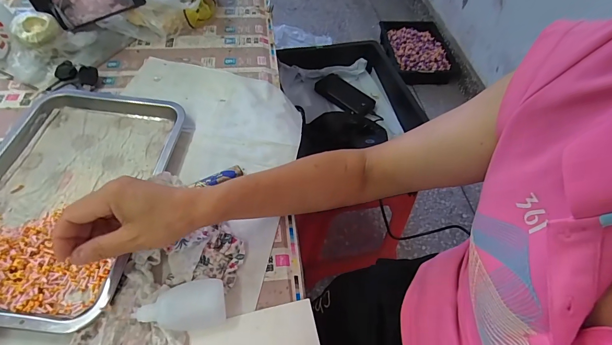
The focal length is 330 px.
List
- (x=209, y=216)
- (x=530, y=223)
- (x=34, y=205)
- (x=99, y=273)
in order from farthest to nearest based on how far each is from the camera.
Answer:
(x=34, y=205) > (x=99, y=273) > (x=209, y=216) > (x=530, y=223)

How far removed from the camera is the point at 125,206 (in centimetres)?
29.4

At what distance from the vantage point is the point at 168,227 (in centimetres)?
30.0

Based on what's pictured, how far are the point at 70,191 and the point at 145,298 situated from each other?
18.7 cm

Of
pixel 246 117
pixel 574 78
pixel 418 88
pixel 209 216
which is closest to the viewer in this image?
pixel 574 78

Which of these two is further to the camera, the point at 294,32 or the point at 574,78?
the point at 294,32

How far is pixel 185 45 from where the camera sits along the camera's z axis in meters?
0.60

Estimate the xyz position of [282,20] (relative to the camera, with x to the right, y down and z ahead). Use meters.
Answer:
(-0.131, -0.853, 1.884)

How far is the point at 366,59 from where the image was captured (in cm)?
87.8

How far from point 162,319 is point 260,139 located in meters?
0.26

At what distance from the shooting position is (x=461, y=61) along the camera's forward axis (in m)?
1.60

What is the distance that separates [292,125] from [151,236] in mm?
275

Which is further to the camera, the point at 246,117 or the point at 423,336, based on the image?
the point at 246,117

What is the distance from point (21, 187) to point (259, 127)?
1.004 feet

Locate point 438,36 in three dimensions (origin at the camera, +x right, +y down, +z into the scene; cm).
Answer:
(67.5, -68.8, 170.0)

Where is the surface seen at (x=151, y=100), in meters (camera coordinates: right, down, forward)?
(-0.227, -0.106, 0.490)

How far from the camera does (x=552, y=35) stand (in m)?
0.25

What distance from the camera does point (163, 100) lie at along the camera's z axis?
0.50 m

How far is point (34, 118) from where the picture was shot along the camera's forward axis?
0.46 m

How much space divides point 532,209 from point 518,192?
0.02 metres

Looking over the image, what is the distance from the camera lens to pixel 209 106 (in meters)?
0.52

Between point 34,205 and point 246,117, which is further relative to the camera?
point 246,117

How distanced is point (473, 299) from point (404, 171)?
14.2 centimetres
